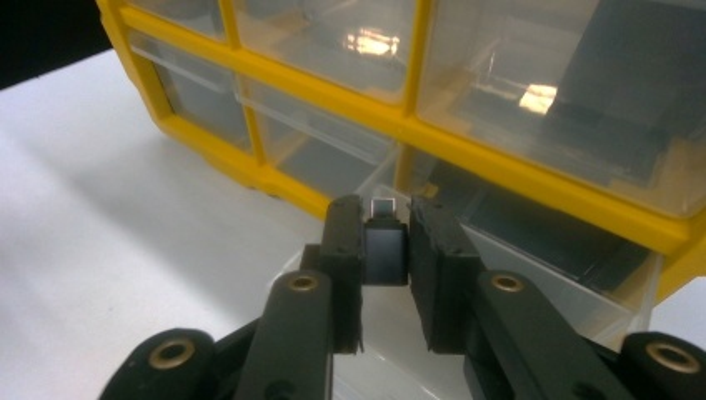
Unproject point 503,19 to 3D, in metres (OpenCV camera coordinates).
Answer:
(0.056, -0.067, 0.133)

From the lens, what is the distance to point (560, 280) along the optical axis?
0.466 ft

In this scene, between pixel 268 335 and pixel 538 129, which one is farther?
pixel 538 129

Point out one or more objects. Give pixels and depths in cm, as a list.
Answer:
- small dark block [385,250]: 8.8 cm

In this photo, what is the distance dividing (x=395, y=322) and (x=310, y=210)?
0.101m

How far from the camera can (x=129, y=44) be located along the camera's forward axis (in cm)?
28.1

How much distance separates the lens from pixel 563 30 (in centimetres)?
12.4

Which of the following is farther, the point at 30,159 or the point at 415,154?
the point at 30,159

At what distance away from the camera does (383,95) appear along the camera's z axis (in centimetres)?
18.3

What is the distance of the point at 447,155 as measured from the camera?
17.2 centimetres

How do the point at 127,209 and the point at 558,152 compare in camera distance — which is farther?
the point at 127,209

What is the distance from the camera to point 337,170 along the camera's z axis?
0.248 metres

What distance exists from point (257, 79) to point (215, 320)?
0.155m

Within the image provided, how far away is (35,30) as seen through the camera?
40.9 centimetres

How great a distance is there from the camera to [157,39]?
0.863ft

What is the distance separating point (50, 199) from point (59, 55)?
0.791ft

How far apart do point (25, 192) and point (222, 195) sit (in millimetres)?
164

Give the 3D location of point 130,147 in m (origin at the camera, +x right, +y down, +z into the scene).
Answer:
(-0.210, -0.049, 0.341)
